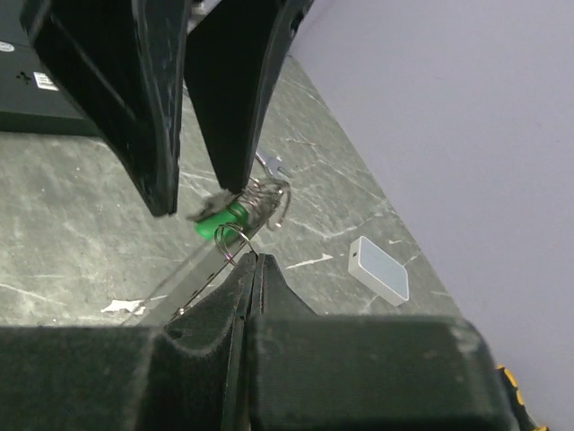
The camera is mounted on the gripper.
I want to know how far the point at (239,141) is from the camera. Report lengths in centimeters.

roughly 17.7 centimeters

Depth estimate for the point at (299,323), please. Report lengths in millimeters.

roughly 34 millimeters

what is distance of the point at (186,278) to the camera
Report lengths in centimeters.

roughly 38.7 centimeters

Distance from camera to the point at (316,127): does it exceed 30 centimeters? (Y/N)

Y

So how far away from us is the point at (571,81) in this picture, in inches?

roughly 23.5 inches

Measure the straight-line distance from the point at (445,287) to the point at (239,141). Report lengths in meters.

roughly 0.657 meters

